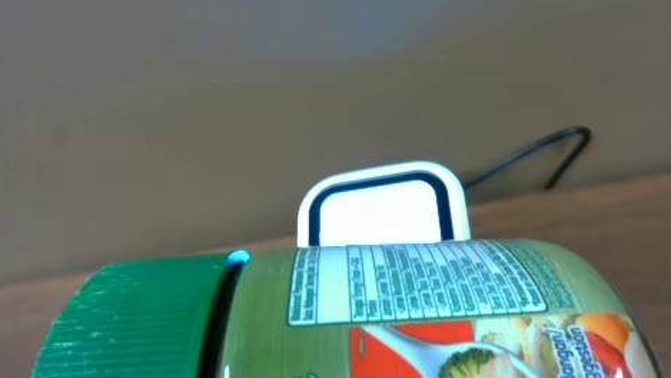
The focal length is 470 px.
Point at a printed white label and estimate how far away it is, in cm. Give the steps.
Pixel: (401, 282)
Opposite edges: (292, 287), (531, 277)
Size in the image = √((531 − 292)² + (287 − 277)²) = 239 px
True size ≈ 3.8 cm
Distance = focal length × true size / size in the image = 470 × 3.8 / 239 = 7.5 cm
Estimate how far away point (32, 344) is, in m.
0.36
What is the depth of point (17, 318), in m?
0.38
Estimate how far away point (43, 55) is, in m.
0.27
